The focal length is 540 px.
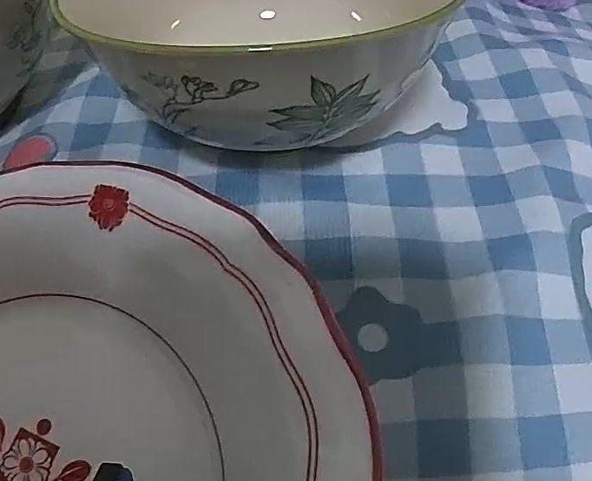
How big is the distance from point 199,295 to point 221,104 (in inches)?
1.93

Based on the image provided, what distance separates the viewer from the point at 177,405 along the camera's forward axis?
0.125m

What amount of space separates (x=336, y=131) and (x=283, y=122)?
0.81 inches

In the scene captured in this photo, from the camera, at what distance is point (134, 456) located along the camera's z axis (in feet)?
0.390

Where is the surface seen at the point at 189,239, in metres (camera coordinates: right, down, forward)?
(-0.026, -0.001, 0.130)

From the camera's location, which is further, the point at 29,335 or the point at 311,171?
the point at 311,171

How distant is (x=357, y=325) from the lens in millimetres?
148

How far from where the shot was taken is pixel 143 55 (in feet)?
0.393

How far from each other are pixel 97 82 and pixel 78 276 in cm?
11.2

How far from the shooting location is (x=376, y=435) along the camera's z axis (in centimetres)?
9.7

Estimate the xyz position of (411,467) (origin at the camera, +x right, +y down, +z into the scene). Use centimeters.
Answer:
(3.0, 5.5, 12.3)

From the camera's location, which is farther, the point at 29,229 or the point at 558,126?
the point at 558,126

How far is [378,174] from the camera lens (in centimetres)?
18.4

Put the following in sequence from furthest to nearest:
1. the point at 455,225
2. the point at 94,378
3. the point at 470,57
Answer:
the point at 470,57 > the point at 455,225 > the point at 94,378

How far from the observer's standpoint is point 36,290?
0.142 metres

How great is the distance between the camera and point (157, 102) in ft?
0.463

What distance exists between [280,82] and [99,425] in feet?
0.318

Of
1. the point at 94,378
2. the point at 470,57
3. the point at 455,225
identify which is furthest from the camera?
the point at 470,57

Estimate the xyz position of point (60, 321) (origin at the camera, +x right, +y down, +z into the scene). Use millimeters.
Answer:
(-66, 21, 140)

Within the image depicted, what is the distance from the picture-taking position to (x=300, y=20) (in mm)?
191

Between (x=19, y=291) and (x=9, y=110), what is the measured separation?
117 millimetres

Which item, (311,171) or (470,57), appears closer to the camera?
(311,171)

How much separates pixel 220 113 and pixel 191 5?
0.077 meters
